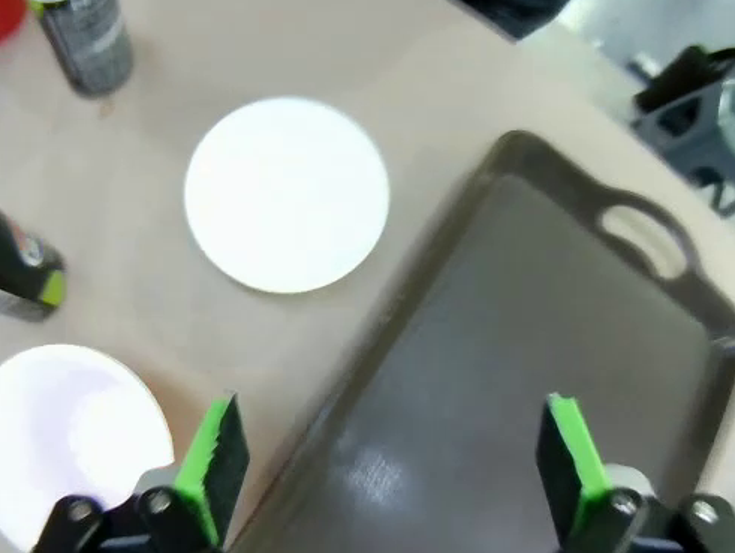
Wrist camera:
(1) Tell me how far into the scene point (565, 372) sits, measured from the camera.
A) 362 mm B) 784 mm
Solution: A)
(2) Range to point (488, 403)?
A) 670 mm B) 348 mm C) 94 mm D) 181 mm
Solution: B)
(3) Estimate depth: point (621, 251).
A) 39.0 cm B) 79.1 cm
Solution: A)
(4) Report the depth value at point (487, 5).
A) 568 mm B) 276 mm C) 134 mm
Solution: A)
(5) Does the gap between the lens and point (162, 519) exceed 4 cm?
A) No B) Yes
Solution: B)
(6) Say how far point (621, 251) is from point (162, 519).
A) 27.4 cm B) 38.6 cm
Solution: B)
